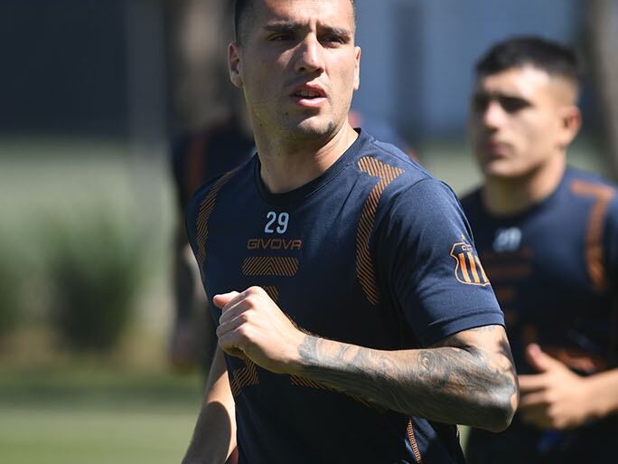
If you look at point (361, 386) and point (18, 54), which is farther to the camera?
point (18, 54)

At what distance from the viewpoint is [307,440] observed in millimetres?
9081

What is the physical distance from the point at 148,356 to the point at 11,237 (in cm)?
240

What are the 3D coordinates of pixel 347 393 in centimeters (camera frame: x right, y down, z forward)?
(9, 39, 865)

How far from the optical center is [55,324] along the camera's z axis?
4460 centimetres

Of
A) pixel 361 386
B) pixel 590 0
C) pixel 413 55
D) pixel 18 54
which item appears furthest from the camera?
pixel 18 54

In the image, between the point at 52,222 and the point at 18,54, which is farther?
the point at 18,54

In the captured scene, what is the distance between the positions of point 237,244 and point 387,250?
797 mm

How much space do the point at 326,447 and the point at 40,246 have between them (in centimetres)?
3557

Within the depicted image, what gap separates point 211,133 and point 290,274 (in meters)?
6.89

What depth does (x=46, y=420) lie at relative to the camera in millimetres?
36234

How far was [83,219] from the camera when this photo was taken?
146 feet

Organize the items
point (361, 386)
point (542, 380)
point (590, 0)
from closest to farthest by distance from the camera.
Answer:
point (361, 386) < point (542, 380) < point (590, 0)

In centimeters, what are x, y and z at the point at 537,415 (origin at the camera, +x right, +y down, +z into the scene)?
(75, 61, 1189)

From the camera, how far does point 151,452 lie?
104 ft

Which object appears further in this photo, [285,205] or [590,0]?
[590,0]

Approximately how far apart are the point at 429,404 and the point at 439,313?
0.25 metres

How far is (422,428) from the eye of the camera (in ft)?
29.6

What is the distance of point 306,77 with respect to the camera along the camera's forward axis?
912 centimetres

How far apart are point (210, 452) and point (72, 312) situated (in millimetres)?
34466

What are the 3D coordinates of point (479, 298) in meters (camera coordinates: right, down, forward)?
(0.41, 0.16, 8.57)

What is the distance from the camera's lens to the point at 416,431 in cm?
901

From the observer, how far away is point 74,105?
7186 centimetres
